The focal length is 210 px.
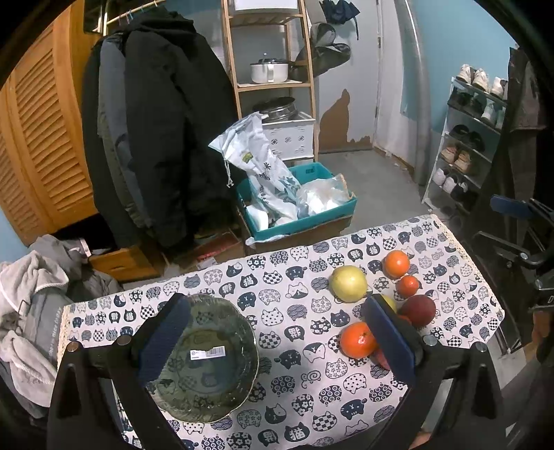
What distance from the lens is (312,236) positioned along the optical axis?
0.67 metres

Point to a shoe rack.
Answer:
(467, 149)

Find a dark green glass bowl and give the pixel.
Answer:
(208, 360)

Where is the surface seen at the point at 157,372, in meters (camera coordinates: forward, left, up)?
(0.066, 0.051, -0.060)

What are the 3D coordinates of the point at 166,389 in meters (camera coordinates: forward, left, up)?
(0.286, 0.209, -0.298)

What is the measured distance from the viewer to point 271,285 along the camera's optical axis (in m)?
0.43

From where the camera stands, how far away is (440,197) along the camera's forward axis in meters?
1.05

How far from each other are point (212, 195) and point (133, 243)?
1.064 feet

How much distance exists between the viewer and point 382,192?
1.30 meters

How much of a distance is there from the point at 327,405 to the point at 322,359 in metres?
0.09

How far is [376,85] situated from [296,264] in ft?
5.96

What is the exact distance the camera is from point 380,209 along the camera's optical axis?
1.17 m

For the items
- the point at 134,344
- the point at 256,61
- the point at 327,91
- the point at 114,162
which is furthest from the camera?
the point at 327,91

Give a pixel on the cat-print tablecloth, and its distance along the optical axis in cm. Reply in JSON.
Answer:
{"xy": [294, 381], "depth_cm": 28.3}

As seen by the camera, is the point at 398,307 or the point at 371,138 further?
the point at 371,138

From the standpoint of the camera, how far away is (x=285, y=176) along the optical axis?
2.388 ft

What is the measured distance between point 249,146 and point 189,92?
9.79 inches

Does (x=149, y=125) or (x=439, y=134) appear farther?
(x=439, y=134)

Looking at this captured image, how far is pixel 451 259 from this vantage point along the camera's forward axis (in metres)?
0.42

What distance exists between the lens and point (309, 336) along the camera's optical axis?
1.166 ft
